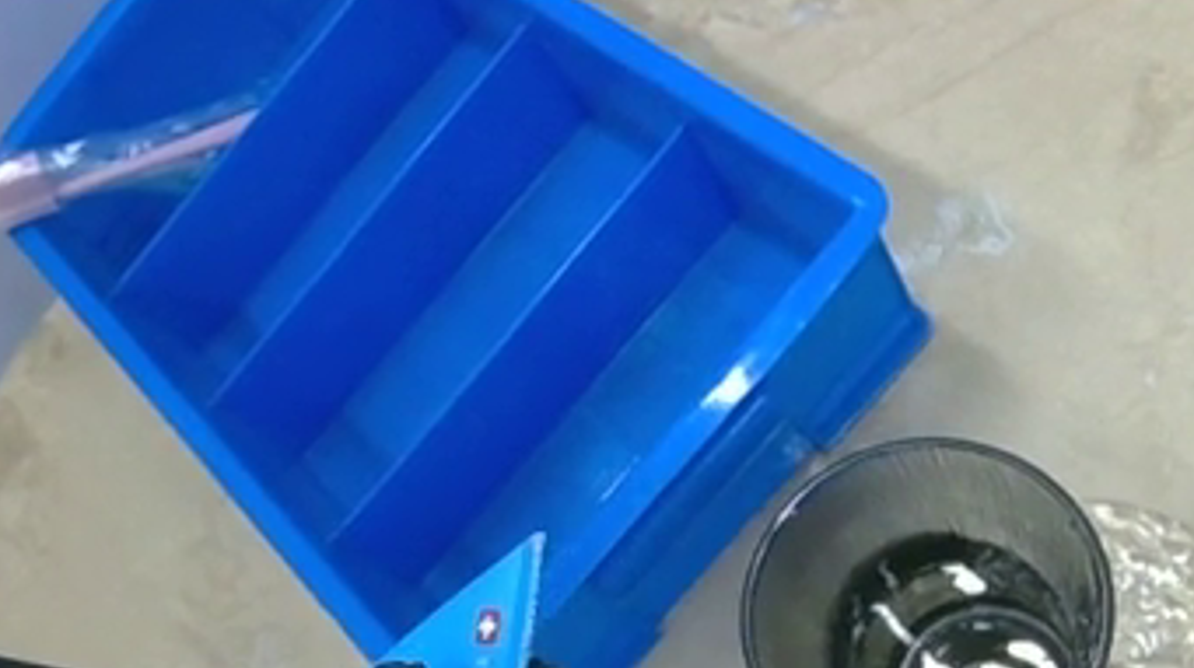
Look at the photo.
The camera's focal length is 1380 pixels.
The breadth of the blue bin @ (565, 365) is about 19.5 centimeters.
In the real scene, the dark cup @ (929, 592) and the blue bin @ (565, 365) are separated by 15.9 centimeters, point to point.
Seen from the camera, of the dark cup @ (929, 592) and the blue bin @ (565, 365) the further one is the blue bin.
